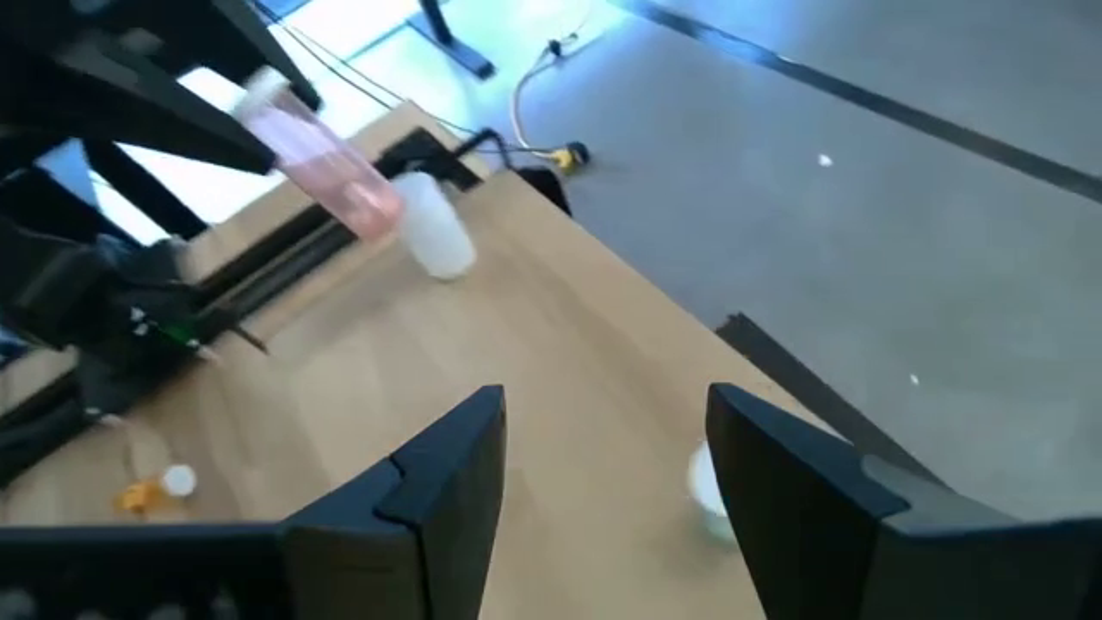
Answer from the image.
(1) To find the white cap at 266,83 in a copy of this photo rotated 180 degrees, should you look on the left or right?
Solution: right
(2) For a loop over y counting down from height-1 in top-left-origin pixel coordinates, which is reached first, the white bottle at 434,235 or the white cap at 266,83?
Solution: the white bottle
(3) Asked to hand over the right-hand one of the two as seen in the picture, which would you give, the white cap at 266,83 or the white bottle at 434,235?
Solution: the white bottle
